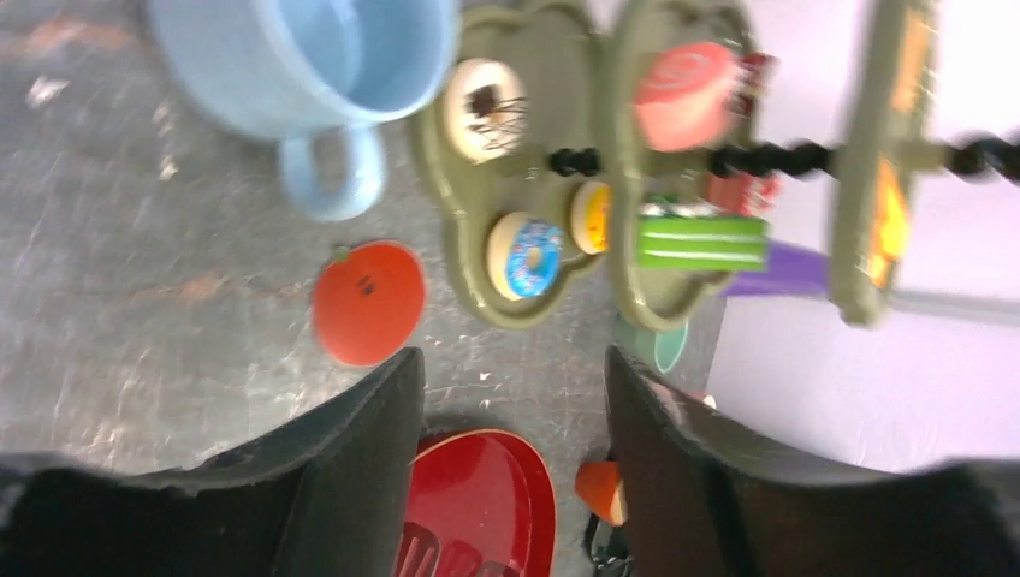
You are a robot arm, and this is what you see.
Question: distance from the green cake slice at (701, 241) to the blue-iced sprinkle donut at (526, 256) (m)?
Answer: 0.138 m

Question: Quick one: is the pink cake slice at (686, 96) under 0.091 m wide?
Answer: yep

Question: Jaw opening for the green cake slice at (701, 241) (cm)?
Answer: 3.1 cm

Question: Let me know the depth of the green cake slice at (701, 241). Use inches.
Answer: 11.9 in

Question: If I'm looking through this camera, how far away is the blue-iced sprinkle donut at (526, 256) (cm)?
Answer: 39.8 cm

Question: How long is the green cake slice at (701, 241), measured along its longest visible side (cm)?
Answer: 7.1 cm

